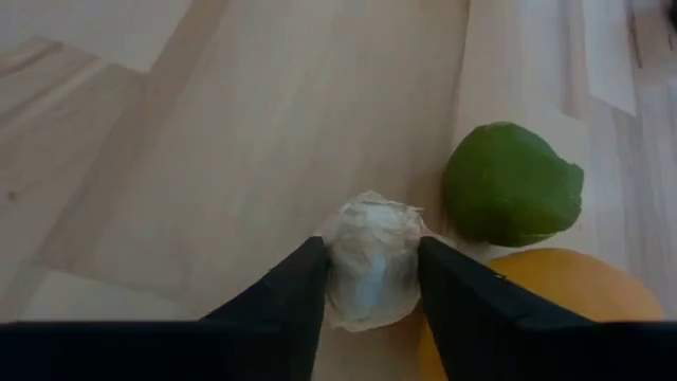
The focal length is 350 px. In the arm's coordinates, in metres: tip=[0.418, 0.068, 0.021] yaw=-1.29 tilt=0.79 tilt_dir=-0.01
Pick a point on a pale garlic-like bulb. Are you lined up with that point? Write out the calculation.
Pale garlic-like bulb: pixel (368, 259)
Where the gripper would land if it went straight down: (376, 251)
Error right in the image ≈ -0.006 m
Error up in the image ≈ -0.004 m
Image right, in the arm's axes = (cos(yaw), sin(yaw)) = (cos(-1.29), sin(-1.29)) = (0.277, -0.961)
Image up, in the arm's axes = (-sin(yaw), cos(yaw)) = (0.961, 0.277)
Move = error right × image right + error up × image up = -0.006 × (0.277, -0.961) + (-0.004) × (0.961, 0.277) = (-0.006, 0.005) m
Goal = tip + move = (0.418, 0.068) + (-0.006, 0.005) = (0.412, 0.073) m
Length of the move = √((-0.006)² + 0.005²) = 0.008 m
Lined up (within 0.02 m)? 0.008 < 0.02, so yes
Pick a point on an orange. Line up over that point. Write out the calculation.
Orange: pixel (566, 291)
Where the gripper would land if it went straight down: (376, 251)
Error right in the image ≈ 0.051 m
Error up in the image ≈ -0.013 m
Image right, in the arm's axes = (cos(yaw), sin(yaw)) = (cos(-1.29), sin(-1.29)) = (0.277, -0.961)
Image up, in the arm's axes = (-sin(yaw), cos(yaw)) = (0.961, 0.277)
Move = error right × image right + error up × image up = 0.051 × (0.277, -0.961) + (-0.013) × (0.961, 0.277) = (0.002, -0.053) m
Goal = tip + move = (0.418, 0.068) + (0.002, -0.053) = (0.420, 0.015) m
Length of the move = √(0.002² + (-0.053)²) = 0.053 m
Already lined up (within 0.02 m)? 0.053 ≥ 0.02, so no
